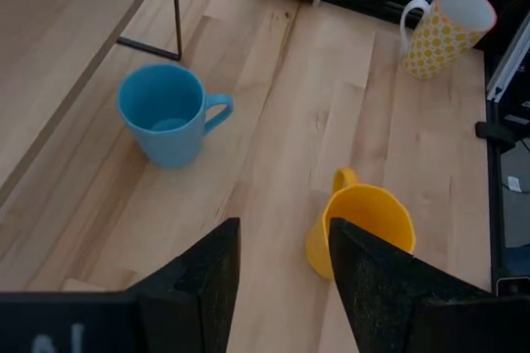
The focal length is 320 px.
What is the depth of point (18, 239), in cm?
33.3
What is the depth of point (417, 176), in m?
0.43
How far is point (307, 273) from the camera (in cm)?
36.3
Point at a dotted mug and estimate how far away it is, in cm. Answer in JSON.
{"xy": [457, 21], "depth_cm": 43.4}
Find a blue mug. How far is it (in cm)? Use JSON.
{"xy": [165, 102], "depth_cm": 37.7}
